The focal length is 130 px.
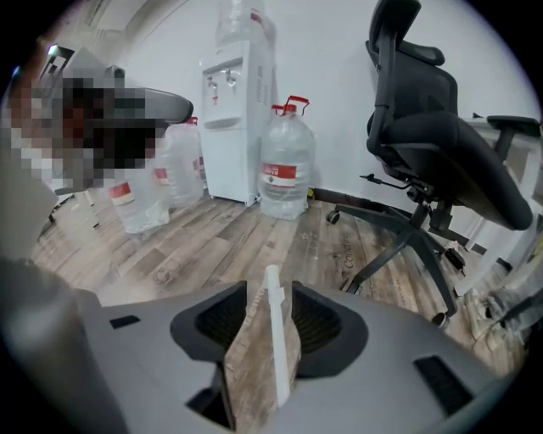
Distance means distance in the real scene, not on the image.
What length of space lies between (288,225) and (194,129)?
724 millimetres

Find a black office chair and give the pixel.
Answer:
[442,153]

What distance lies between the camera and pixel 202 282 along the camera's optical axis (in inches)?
12.56

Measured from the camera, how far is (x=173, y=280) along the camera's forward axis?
308mm

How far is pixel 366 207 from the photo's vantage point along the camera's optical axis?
2.320 ft

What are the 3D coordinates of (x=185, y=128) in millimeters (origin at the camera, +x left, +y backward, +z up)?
(455, -513, 470)

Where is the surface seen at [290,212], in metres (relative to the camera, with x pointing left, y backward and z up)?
(-0.088, -0.606, 0.027)

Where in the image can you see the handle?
[278,339]

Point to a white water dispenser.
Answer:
(230, 118)

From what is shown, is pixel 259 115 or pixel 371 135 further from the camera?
pixel 259 115

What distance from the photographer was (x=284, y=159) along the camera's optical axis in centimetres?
49.2

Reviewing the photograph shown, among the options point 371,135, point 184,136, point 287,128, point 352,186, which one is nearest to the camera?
point 371,135

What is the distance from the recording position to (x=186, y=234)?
0.477 meters

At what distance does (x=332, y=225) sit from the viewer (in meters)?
0.582

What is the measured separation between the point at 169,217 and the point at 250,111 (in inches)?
25.24

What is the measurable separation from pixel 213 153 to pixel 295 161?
1.401 ft

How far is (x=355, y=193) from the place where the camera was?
700 mm

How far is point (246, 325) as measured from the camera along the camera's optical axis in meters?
0.243

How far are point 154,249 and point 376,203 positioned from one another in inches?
45.65

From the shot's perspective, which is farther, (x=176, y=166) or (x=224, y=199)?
(x=224, y=199)
